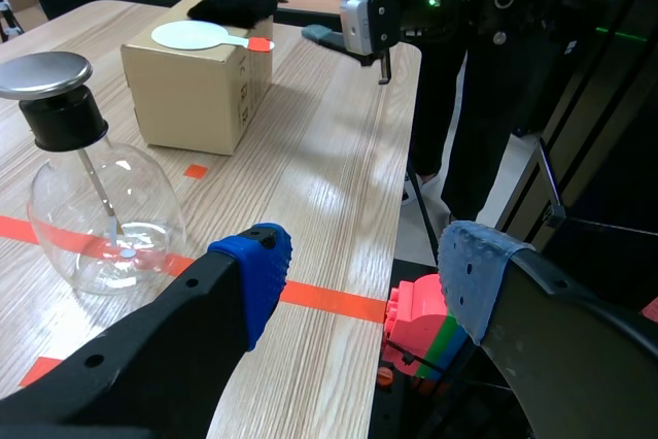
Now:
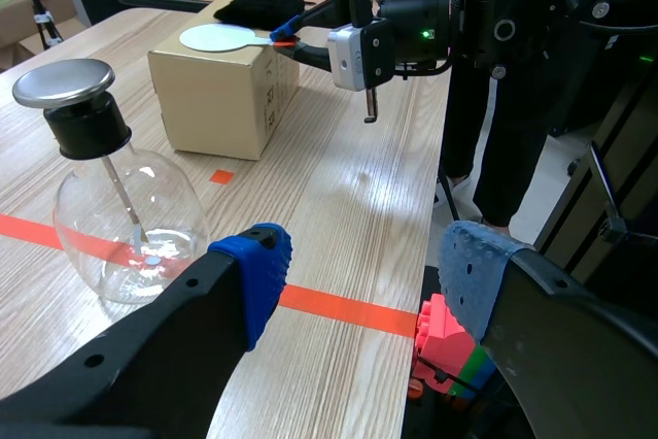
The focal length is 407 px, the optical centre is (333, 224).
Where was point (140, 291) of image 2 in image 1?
[115, 282]
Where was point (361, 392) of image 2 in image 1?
[334, 374]
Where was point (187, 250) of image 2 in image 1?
[163, 243]
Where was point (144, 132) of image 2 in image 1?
[117, 125]
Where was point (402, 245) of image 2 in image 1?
[372, 237]
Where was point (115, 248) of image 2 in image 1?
[90, 241]
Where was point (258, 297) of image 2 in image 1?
on the gripper
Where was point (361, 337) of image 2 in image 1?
[334, 323]
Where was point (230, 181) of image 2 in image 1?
[204, 176]
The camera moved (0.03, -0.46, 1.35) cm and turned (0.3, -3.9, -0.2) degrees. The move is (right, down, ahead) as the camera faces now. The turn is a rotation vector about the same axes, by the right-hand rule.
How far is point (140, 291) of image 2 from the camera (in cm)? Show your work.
Same point in image 1: (115, 282)
Lens distortion: small
Without the rotation = (115, 282) rotated by (-0.3, 3.9, 0.2) degrees = (149, 282)
Shift in x = 149 − 140 = 9 px, too small to triangulate
Depth ≈ 27.8 cm
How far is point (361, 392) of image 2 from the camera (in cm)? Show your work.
Same point in image 1: (334, 374)
Lens distortion: small
Without the rotation = (334, 374) rotated by (-0.3, 3.9, 0.2) degrees = (361, 377)
Shift in y = 377 − 392 = -15 px
Pixels from centre = 377 − 224 = 153 px
Depth = (focal length × move down − pixels from centre × move ahead) / shift = (407 × (-0.46) − 153 × 1.35) / (-15) = (-187.22 − 206.55) / (-15) = -393.77 / (-15) = 26.3 cm
